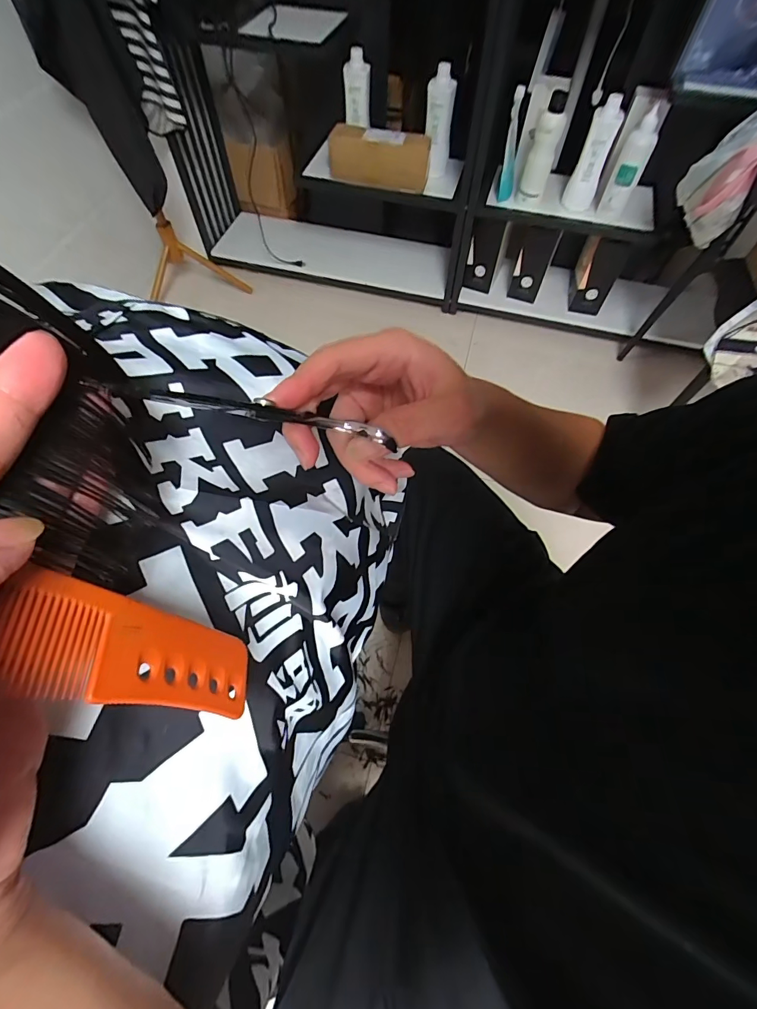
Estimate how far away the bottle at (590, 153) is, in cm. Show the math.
Opposite edges: (618, 93), (572, 213)
Physical size ≈ 34.2 cm
Size in pixels = sqrt((618 - 572)^2 + (213 - 93)^2) = 129 px
Focal length ≈ 420 px
Distance from the camera = focal length * physical size / size in pixels = 420 * 34.2 / 129 = 111.3 cm
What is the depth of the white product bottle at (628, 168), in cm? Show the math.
Opposite edges: (659, 103), (604, 217)
Physical size ≈ 33.5 cm
Size in pixels = sqrt((659 - 604)^2 + (217 - 103)^2) = 127 px
Distance from the camera = focal length * physical size / size in pixels = 420 * 33.5 / 127 = 110.8 cm
